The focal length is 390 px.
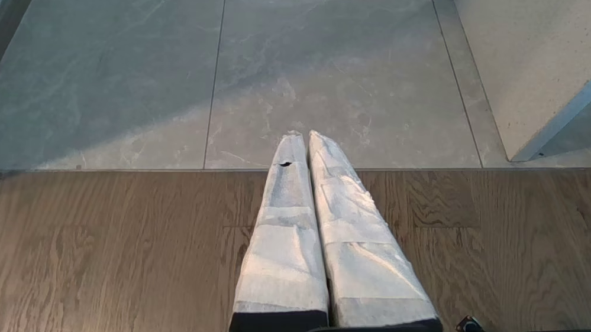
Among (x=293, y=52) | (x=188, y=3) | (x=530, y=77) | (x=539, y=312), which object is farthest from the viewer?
(x=188, y=3)

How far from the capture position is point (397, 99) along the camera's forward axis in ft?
3.222

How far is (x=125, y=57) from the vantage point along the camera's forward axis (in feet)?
3.481

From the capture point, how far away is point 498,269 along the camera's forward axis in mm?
767

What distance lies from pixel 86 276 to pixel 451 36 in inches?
43.21

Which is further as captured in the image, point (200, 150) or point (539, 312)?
point (200, 150)

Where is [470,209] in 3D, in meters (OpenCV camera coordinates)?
(0.364, 0.091, 0.829)

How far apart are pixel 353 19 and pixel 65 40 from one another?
2.805ft

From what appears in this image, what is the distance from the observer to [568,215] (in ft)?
2.711

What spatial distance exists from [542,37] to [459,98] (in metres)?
0.241

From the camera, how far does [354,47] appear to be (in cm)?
108.0

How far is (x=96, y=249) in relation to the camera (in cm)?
76.9

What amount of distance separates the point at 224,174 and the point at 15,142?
0.535 meters

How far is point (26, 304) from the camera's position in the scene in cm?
71.2

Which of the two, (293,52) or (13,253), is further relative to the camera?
(293,52)

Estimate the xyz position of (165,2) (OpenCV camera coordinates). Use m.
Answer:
(-0.413, -0.521, 1.194)

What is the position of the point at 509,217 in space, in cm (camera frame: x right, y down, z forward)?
(44.1, 10.6, 82.2)

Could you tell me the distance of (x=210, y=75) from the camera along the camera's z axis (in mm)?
1027

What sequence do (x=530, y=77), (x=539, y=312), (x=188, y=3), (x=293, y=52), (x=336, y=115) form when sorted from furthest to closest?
(x=188, y=3)
(x=293, y=52)
(x=336, y=115)
(x=530, y=77)
(x=539, y=312)

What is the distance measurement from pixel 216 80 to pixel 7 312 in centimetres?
68.9

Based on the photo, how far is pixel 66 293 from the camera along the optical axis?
0.725 meters

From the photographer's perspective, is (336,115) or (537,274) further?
(336,115)

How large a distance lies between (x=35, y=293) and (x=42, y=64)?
0.658 metres
